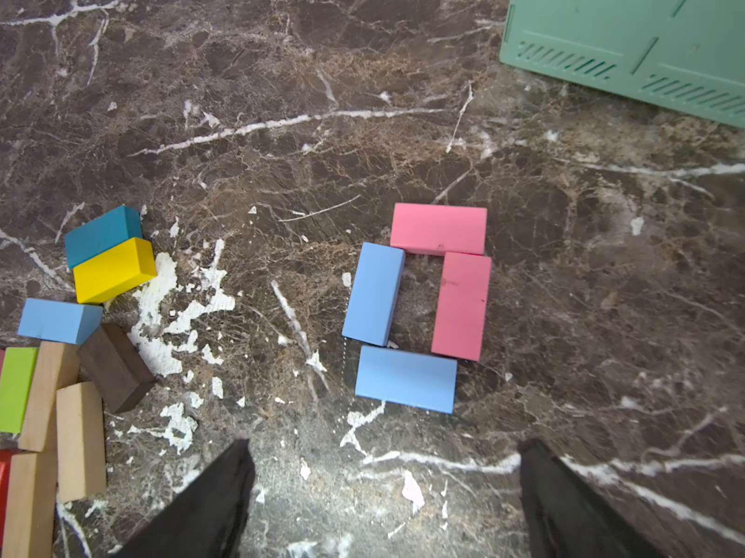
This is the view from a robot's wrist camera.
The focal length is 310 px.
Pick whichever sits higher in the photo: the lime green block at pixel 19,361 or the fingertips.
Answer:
The lime green block at pixel 19,361
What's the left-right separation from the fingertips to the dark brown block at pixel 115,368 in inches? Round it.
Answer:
8 in to the left
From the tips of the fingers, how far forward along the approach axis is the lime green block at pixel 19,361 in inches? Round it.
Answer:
About 5 in
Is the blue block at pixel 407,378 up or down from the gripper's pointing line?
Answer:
Down
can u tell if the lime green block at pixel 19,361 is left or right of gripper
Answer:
Left
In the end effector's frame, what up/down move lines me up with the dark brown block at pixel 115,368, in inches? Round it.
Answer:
3 in down
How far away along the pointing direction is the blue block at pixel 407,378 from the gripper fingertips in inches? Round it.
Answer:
About 3 in
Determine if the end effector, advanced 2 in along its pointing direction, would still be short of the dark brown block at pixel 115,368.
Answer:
Yes
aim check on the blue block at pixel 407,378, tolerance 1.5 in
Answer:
No
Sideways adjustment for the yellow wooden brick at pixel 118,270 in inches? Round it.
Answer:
8 in to the left
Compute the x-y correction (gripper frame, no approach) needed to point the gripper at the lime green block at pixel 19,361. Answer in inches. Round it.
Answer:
11 in to the left / 3 in down
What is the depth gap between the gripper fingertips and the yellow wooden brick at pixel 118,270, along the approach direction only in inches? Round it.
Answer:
About 6 in
